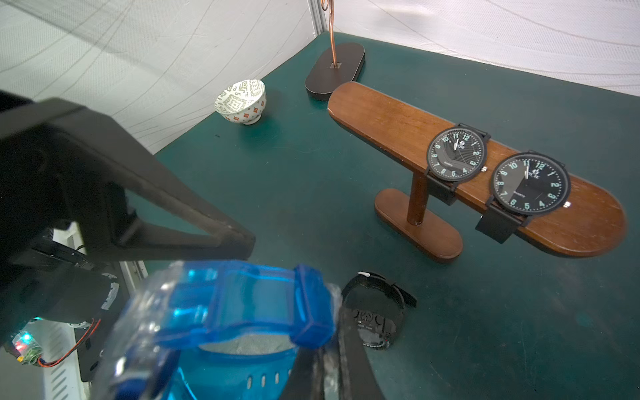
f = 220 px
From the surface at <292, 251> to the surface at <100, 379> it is 266 mm.
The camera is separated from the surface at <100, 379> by 66 mm.
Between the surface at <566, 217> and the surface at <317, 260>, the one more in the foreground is the surface at <566, 217>.
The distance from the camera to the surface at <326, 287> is 85 mm.
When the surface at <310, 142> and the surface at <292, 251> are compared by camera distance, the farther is the surface at <310, 142>.
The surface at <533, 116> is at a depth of 382 mm.
